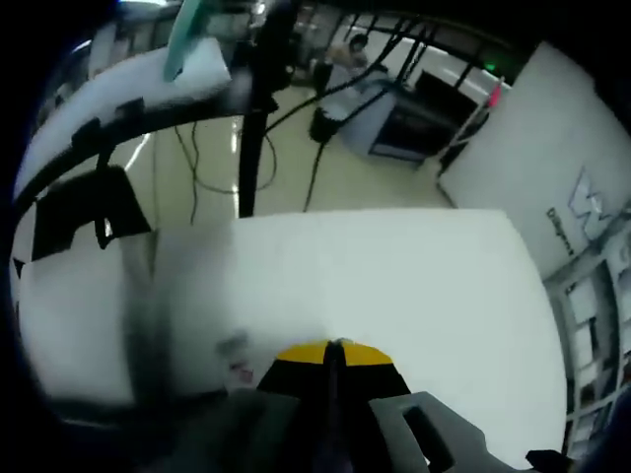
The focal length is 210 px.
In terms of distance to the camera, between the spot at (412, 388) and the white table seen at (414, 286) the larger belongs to the white table seen at (414, 286).
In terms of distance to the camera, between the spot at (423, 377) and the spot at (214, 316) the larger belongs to the spot at (423, 377).
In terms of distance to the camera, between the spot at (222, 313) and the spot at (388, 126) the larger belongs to the spot at (388, 126).
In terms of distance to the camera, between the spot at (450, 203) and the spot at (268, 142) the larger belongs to the spot at (450, 203).
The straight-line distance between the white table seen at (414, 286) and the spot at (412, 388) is 10.7 cm.
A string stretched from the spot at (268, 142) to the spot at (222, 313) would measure 173.6 cm.
